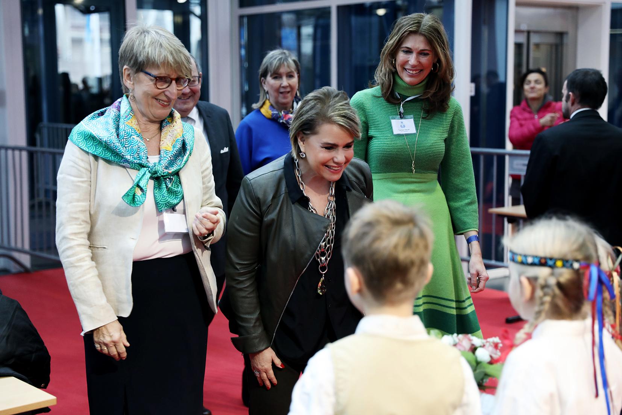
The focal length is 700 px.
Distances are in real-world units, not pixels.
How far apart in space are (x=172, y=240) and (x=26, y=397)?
24.9 inches

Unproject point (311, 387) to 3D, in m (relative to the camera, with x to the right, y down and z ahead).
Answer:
(0.00, 0.36, 1.40)

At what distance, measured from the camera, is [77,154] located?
6.97 ft

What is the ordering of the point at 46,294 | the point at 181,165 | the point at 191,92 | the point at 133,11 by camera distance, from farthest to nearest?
the point at 133,11, the point at 46,294, the point at 191,92, the point at 181,165

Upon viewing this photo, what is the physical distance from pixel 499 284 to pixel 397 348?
5205 millimetres

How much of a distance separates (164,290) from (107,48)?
573cm

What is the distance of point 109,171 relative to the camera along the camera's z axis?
7.13ft

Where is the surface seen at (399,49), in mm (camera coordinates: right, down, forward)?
(348, -625, 2766)

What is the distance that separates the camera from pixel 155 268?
7.38ft

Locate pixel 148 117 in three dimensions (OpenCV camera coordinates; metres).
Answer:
(-0.53, -0.29, 2.28)

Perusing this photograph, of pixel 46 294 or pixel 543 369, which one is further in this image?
pixel 46 294

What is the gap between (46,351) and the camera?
2.47m

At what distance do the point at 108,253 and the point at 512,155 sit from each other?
4.13 meters

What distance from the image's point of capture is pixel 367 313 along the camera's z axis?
145 cm

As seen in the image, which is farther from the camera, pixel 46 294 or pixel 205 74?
pixel 205 74

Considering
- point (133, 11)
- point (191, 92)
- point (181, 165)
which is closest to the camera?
point (181, 165)

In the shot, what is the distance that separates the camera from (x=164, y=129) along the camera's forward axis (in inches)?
91.4

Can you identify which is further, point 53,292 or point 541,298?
point 53,292

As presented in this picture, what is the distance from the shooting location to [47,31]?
701cm

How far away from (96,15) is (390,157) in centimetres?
549

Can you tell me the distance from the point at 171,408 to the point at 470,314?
1.19 metres

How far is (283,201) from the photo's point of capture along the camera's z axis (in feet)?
7.34

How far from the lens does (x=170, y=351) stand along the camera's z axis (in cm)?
231
